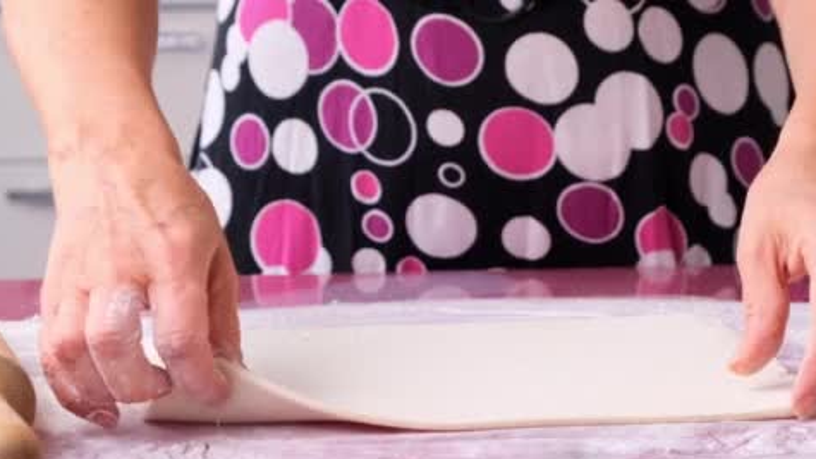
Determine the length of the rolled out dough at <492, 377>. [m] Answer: 0.300 metres.
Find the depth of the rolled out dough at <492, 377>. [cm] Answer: 104.1 centimetres.
